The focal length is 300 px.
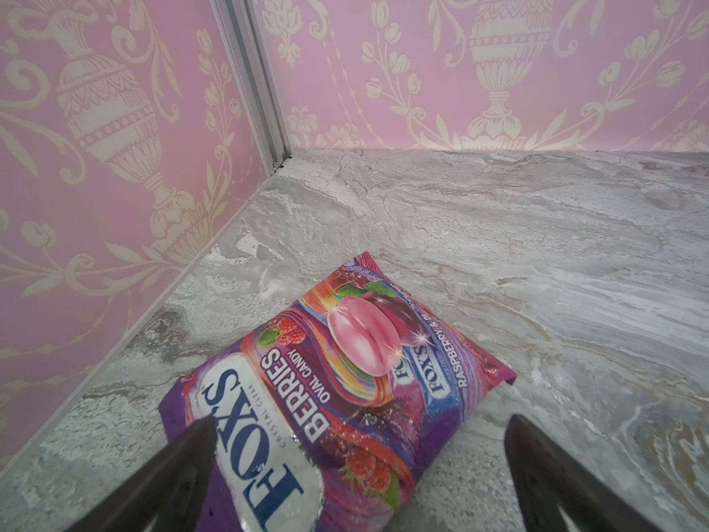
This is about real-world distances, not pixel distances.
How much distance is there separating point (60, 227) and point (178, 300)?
102 millimetres

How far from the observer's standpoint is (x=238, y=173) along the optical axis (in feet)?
1.416

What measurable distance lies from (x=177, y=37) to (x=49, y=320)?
285 millimetres

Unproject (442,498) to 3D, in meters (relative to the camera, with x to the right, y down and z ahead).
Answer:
(0.041, 0.101, 0.140)

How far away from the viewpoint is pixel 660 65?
30.4 cm

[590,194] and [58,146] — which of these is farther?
[590,194]

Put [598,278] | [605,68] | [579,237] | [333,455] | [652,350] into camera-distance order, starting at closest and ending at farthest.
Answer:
1. [333,455]
2. [652,350]
3. [598,278]
4. [579,237]
5. [605,68]

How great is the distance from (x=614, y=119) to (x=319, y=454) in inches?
17.90

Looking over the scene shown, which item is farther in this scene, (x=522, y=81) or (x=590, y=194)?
(x=522, y=81)

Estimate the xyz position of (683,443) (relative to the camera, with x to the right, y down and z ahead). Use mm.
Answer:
(158, 80, 141)

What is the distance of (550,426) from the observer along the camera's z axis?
154mm

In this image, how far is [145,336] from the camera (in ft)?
0.753

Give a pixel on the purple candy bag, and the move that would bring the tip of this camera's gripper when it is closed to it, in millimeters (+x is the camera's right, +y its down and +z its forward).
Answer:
(351,360), offset (-3, -3, 60)

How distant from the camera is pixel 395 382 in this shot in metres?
0.147

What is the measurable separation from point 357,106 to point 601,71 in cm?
28.7

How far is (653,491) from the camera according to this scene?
13.1 cm

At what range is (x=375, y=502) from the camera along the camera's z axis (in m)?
0.127

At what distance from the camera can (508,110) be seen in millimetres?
370
